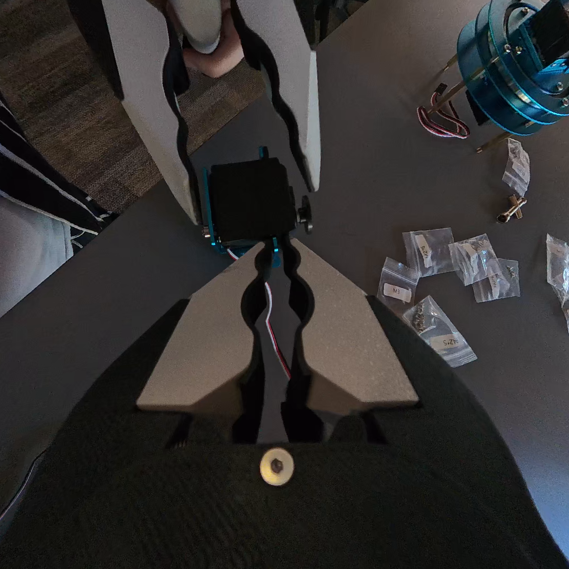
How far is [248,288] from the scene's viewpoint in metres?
0.100

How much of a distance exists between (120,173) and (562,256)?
1.360 metres

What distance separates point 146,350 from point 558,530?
1.299ft

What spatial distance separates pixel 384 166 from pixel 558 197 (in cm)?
25.4

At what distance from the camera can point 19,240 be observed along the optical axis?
0.196 m

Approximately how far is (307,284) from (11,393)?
168 millimetres

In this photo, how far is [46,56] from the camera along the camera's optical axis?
110.9 centimetres

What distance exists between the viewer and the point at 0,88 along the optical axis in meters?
1.043

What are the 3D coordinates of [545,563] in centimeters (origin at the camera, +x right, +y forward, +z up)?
(3.9, 4.6, -4.1)

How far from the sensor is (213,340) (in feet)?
0.266

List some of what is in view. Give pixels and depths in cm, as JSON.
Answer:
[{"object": "cross wrench", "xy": [511, 208], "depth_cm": 29.9}]

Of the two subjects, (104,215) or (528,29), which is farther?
(104,215)

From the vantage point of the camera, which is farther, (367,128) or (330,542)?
(367,128)

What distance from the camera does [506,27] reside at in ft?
0.732

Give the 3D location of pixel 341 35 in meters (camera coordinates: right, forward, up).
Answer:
(0.054, 0.260, 0.239)

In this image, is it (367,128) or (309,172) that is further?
(367,128)

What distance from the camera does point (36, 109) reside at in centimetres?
107.5

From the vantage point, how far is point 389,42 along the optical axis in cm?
28.0
